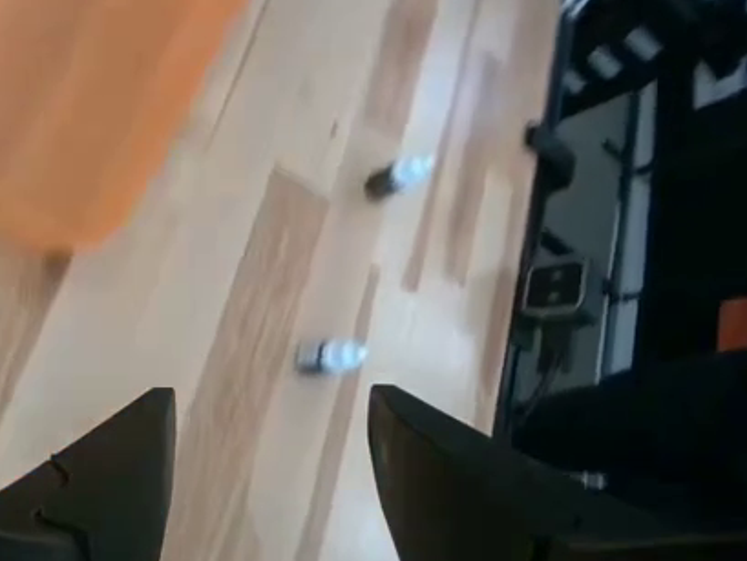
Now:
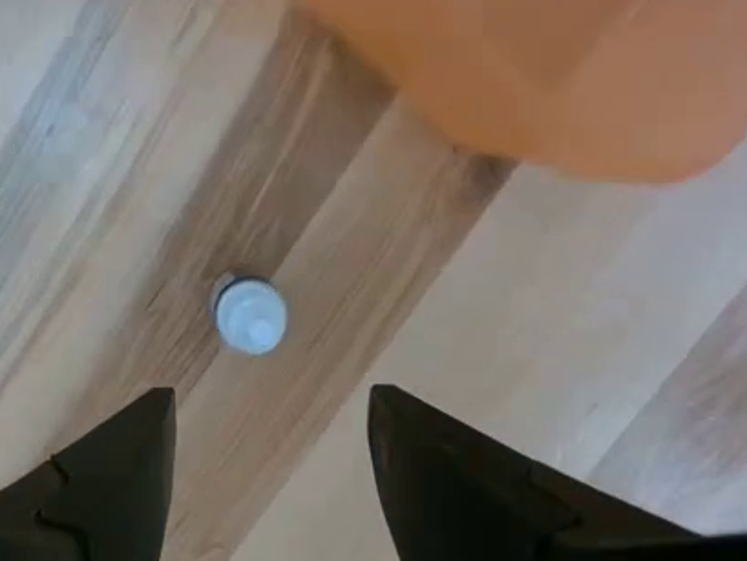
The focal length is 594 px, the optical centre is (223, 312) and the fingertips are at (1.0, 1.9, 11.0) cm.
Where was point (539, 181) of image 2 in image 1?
[88, 268]
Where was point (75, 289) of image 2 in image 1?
out of view
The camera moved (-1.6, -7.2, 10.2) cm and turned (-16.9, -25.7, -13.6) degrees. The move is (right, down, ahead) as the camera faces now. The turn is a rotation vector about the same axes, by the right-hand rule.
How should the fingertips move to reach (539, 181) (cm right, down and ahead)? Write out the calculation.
Same point in image 1: (88, 268)
Lens distortion: small
With the camera's turn undone = (88, 268) rotated by (16.9, 25.7, 13.6) degrees = (397, 80)
Shift in x = 397 - 539 = -142 px
Pixels from centre = 397 - 223 = 174 px
Depth = (focal length * move right - pixels from centre * move ahead) / shift = (594 * (-1.6) - 174 * 10.2) / (-142) = (-950.4 - 1774.8) / (-142) = -2725.2 / (-142) = 19.2 cm
Right of the camera = (x - centre x) * depth / focal length = (539 - 223) * 19.2 / 594 = 10.2 cm
Down from the camera = (y - centre y) * depth / focal length = (181 - 312) * 19.2 / 594 = -4.2 cm
Offset = (right, down, depth) - fingertips = (10.2, -4.2, 19.2) - (1.0, 1.9, 11.0) = (9.2, -6.1, 8.2) cm
Between the fingers? no
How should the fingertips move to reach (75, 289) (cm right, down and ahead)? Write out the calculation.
Same point in image 1: out of view, so can't triangulate
Depth by eye ~ 18.4 cm
Right of the camera = (x - centre x) * depth / focal length = (75 - 223) * 18.4 / 594 = -4.6 cm
Down from the camera = (y - centre y) * depth / focal length = (289 - 312) * 18.4 / 594 = -0.7 cm
Offset = (right, down, depth) - fingertips = (-4.6, -0.7, 18.4) - (1.0, 1.9, 11.0) = (-5.6, -2.6, 7.4) cm
Between the fingers? no
